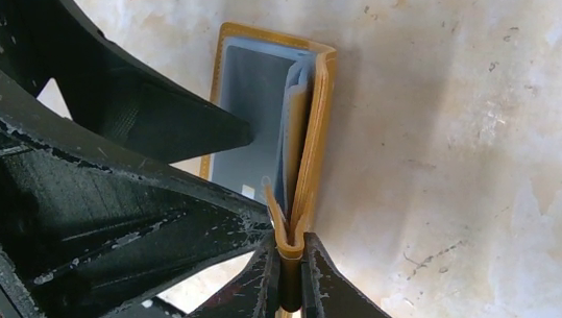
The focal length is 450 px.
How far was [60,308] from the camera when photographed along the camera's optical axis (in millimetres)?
144

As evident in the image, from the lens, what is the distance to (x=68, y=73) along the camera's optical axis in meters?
0.200

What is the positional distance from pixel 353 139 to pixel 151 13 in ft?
0.496

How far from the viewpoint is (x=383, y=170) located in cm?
20.7

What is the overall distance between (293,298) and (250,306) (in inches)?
1.56

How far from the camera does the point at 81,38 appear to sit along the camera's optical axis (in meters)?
0.193

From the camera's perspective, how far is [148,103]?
21.1 cm

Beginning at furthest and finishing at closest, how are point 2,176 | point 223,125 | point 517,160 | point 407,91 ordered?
point 223,125 → point 407,91 → point 517,160 → point 2,176

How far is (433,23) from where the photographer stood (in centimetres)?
18.7

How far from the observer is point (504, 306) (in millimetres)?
183

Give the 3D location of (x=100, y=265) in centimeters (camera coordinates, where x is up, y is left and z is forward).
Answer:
(-3.5, 5.9, 14.8)

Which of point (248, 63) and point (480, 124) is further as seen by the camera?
point (248, 63)

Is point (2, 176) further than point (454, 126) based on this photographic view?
No

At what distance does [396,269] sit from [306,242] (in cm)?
9.6

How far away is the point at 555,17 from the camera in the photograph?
162mm

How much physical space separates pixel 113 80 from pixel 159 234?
8.7 centimetres

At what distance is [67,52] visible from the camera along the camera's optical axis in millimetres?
196

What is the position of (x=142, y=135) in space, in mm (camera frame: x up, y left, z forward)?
(11, 65, 217)

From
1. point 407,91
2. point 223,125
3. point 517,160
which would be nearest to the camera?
point 517,160

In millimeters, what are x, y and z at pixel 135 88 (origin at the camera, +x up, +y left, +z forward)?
(31, 65, 206)

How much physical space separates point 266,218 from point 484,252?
9.8 centimetres

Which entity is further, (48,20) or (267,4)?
(267,4)

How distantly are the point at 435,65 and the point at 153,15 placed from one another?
173mm
